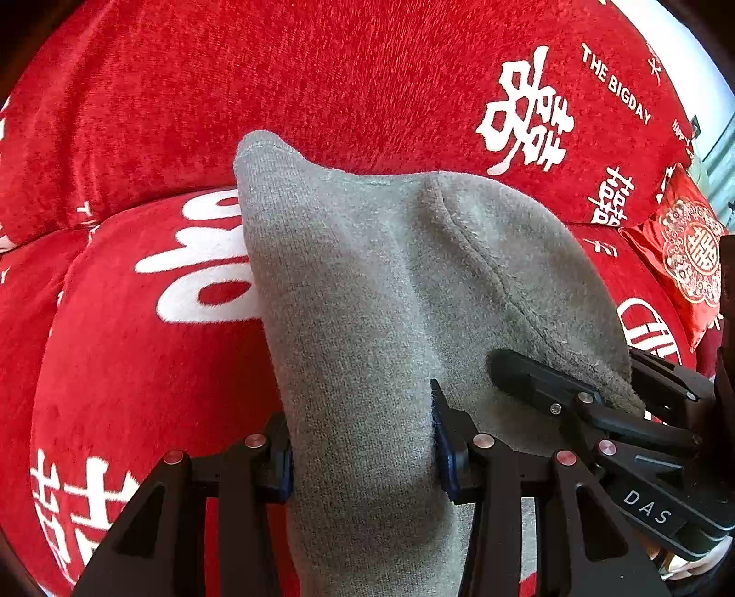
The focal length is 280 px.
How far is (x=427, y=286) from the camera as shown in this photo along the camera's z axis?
5.22 inches

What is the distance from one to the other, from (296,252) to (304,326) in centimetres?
3.0

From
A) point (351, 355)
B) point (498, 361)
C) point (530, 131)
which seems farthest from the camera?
point (530, 131)

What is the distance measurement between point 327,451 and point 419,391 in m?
0.038

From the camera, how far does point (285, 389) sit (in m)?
0.084

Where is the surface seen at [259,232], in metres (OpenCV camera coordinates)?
(-0.046, -0.034, 0.108)

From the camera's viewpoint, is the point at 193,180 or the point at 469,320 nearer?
the point at 469,320

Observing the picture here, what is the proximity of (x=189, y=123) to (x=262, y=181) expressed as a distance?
0.177 metres

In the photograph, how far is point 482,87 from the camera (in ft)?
0.727

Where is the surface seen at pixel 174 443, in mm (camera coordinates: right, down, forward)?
(-127, 85, 138)

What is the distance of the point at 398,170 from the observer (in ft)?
1.014

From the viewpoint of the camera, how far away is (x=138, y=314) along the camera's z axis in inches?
7.08

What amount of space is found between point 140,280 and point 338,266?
0.221m

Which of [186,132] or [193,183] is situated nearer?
[186,132]

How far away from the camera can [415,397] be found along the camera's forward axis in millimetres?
92

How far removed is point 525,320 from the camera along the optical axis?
11.7cm

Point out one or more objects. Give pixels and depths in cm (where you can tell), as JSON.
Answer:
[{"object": "red sofa cover", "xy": [322, 83], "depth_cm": 19.4}, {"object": "small red embroidered cushion", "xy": [685, 257]}, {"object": "grey knitted sock", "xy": [368, 285], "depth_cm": 10.7}]

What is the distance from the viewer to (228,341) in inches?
7.32
